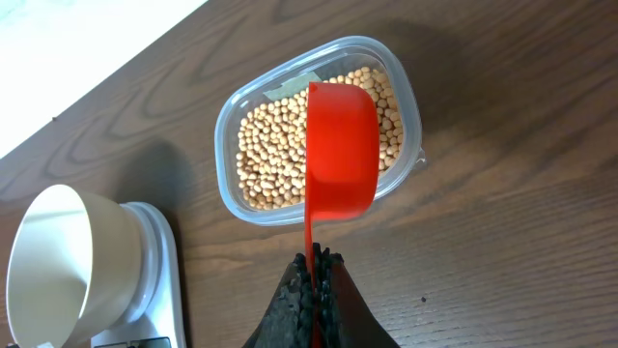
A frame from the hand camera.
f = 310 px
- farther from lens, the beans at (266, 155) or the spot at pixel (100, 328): the spot at pixel (100, 328)
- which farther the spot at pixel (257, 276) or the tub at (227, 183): the spot at pixel (257, 276)
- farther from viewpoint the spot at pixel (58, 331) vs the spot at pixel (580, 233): the spot at pixel (58, 331)
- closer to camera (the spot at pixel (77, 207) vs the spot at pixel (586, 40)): the spot at pixel (586, 40)
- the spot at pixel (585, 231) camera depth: 0.197 metres
